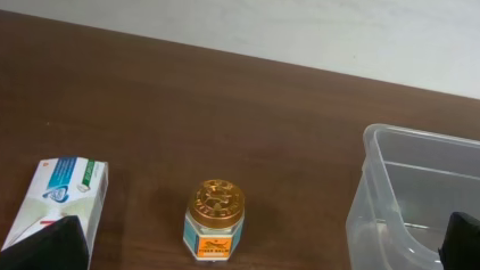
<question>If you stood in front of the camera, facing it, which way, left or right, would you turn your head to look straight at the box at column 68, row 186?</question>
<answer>right</answer>
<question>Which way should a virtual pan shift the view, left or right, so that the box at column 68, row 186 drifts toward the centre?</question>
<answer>left</answer>
